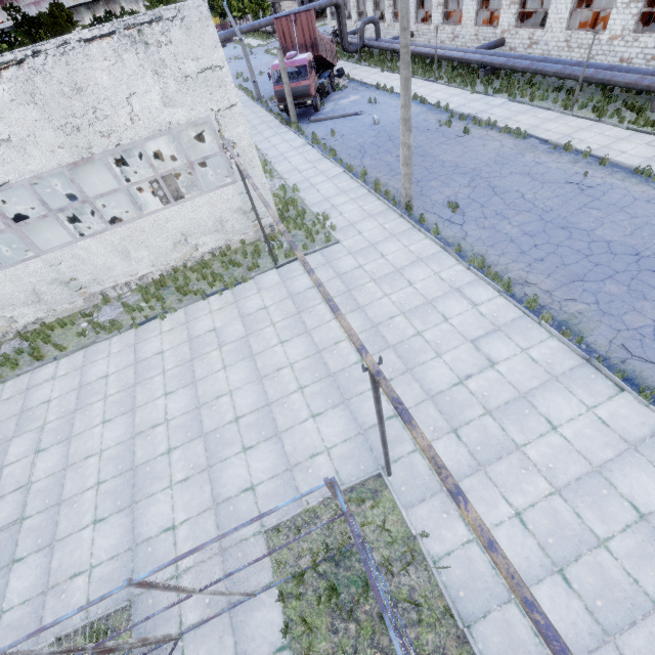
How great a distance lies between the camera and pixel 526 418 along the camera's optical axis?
7.86 m

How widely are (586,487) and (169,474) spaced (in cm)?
972

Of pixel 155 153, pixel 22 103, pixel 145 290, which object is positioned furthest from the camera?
pixel 155 153

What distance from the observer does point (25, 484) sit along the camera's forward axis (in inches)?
364

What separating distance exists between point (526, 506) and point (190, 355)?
33.9ft

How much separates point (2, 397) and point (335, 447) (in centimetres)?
1243

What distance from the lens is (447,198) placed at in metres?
14.8

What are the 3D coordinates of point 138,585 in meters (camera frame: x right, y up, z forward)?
(-2.15, -2.94, 3.73)

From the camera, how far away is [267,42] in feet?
191

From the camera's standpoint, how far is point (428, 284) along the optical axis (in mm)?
11438

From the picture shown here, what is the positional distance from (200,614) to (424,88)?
32.4 metres

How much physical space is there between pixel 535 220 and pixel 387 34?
4020 cm

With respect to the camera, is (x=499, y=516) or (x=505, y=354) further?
(x=505, y=354)

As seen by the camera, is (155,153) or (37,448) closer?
(37,448)

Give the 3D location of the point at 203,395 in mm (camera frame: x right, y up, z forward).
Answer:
(-3850, -2107, 10141)

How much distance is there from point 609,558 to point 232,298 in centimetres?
1254

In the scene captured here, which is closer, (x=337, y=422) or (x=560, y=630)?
(x=560, y=630)

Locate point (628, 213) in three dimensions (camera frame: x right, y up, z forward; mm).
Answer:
(10886, 4121, 11828)

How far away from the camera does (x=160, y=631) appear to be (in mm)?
6520

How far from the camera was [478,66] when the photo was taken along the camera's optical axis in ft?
83.3

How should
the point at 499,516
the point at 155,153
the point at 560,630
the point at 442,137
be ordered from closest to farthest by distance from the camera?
the point at 560,630
the point at 499,516
the point at 442,137
the point at 155,153

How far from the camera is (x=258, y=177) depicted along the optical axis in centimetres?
1380

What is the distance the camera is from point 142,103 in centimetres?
1088
